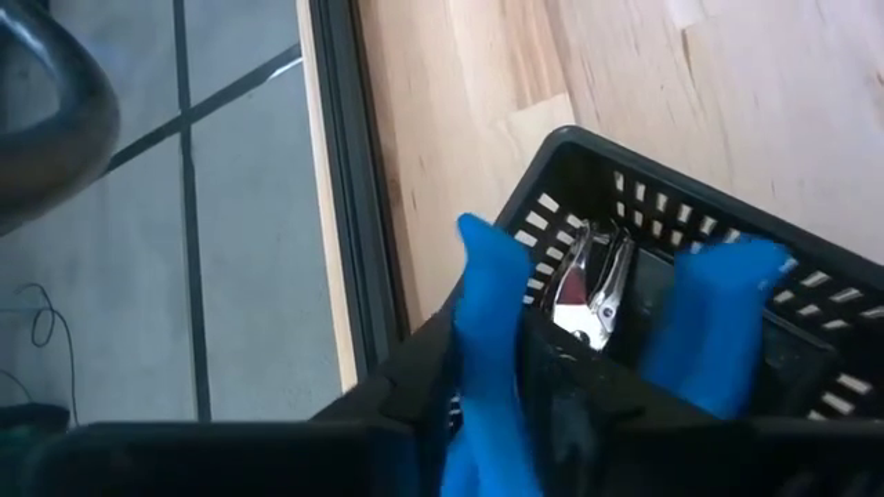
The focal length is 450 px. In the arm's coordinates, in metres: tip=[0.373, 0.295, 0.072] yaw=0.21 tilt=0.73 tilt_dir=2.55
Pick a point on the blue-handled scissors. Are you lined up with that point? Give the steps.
Blue-handled scissors: pixel (594, 325)
Spot straight below the gripper: (486, 330)
Offset right in the picture ~ 0.008 m
Offset up in the picture ~ 0.000 m
Picture right, in the arm's axes = (cos(yaw), sin(yaw)) = (cos(0.21), sin(0.21)) = (0.978, 0.208)
Picture up, in the arm's axes = (-sin(yaw), cos(yaw)) = (-0.208, 0.978)
Move = offset right * picture right + offset up * picture up = 0.008 * (0.978, 0.208) + 0.000 * (-0.208, 0.978) = (0.008, 0.002) m
New position = tip + move = (0.373, 0.295) + (0.008, 0.002) = (0.381, 0.297) m
Length of the move = sqrt(0.008**2 + 0.002**2) = 0.008 m
Lined up (within 0.02 m)? 0.008 < 0.02, so yes
